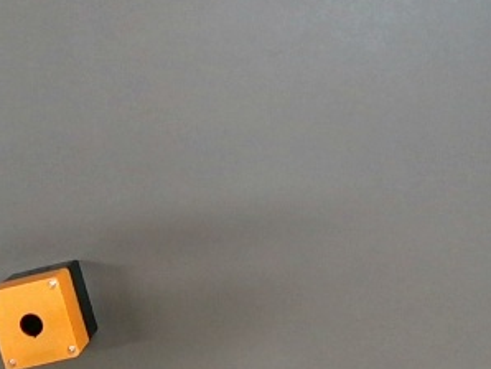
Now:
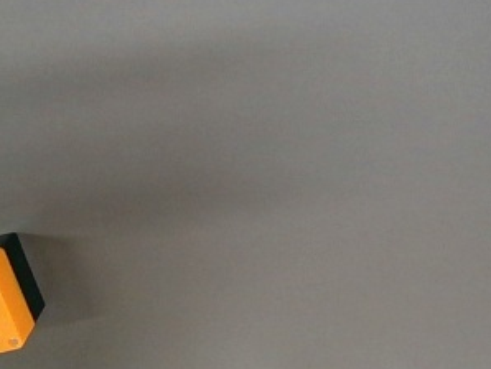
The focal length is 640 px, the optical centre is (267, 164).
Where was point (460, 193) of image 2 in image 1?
[466, 228]
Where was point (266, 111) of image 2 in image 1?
[295, 153]
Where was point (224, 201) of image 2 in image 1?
[259, 233]
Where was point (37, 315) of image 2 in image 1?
[91, 334]
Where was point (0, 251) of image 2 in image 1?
[66, 270]
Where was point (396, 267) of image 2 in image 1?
[412, 297]
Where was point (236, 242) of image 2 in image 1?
[269, 272]
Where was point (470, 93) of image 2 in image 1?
[469, 138]
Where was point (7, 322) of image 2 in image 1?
[67, 331]
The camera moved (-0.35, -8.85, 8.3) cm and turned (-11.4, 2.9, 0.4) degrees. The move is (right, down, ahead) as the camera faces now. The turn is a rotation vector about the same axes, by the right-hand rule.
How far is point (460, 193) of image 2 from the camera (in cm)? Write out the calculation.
Match in image 1: (466, 228)
Lens distortion: small
Corrected for the turn = (466, 228) rotated by (11.4, -2.9, -0.4) degrees = (431, 99)
Disparity in y = 99 - 193 = -94 px
Pixels from centre = 99 - 164 = -65 px
Depth = (focal length * move down - pixels from centre * move ahead) / disparity = (640 * (-8.85) - (-65) * 8.3) / (-94) = (-5664 - (-539.5)) / (-94) = -5124.5 / (-94) = 54.5 cm
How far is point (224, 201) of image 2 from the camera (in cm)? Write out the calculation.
Match in image 1: (259, 233)
Lens distortion: small
Corrected for the turn = (259, 233) rotated by (11.4, -2.9, -0.4) degrees = (227, 105)
Disparity in y = 105 - 201 = -96 px
Pixels from centre = 105 - 164 = -59 px
Depth = (focal length * move down - pixels from centre * move ahead) / disparity = (640 * (-8.85) - (-59) * 8.3) / (-96) = (-5664 - (-489.7)) / (-96) = -5174.3 / (-96) = 53.9 cm
